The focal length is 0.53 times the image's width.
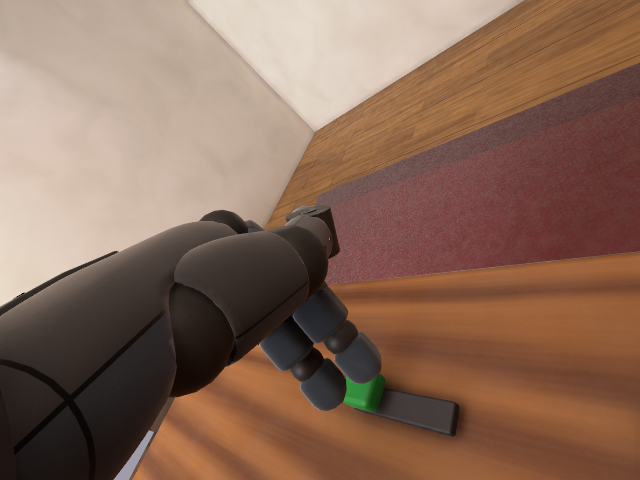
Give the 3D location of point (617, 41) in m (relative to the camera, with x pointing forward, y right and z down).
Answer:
(1.414, 1.202, -0.802)

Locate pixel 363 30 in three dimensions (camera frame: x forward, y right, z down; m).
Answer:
(2.626, 0.326, -1.571)

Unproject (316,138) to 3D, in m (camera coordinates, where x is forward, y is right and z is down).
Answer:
(3.500, -0.035, -1.015)

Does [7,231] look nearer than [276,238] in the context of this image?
No

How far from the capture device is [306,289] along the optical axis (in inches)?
3.71

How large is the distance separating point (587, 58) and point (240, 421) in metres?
1.900

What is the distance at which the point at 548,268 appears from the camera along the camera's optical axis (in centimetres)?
24.0

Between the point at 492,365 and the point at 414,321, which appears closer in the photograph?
the point at 492,365

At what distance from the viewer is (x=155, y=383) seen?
0.185 ft

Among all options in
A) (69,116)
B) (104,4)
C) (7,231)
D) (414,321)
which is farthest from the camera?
(104,4)

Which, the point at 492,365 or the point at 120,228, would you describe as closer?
the point at 492,365

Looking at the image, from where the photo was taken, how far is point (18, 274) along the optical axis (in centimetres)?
195.4

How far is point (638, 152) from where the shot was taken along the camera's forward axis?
1053 mm

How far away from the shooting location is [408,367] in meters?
0.273

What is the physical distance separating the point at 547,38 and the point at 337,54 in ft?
5.145

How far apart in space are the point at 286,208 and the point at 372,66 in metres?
1.347

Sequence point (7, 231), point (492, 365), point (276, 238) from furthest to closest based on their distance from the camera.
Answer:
point (7, 231) → point (492, 365) → point (276, 238)

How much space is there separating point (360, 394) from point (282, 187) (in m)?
3.078

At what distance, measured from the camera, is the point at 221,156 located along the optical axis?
289.7cm

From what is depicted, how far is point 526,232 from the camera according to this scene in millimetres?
1165

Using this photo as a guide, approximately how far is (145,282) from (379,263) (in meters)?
1.583

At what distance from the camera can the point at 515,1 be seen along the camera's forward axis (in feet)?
7.089

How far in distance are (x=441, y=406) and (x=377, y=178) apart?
6.398ft
